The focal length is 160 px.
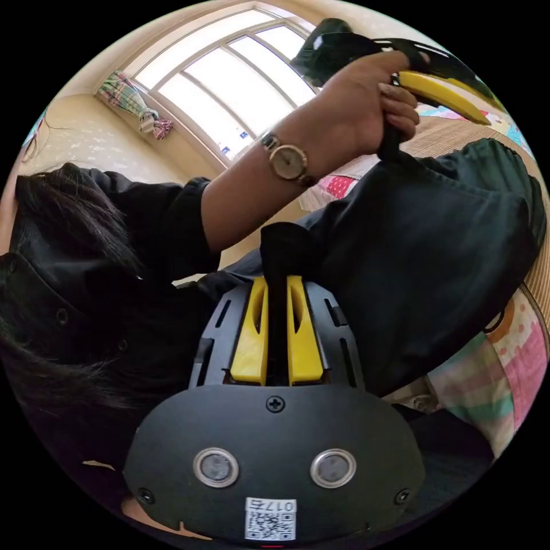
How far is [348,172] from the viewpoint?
42.3 centimetres

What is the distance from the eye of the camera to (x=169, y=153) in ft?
3.393
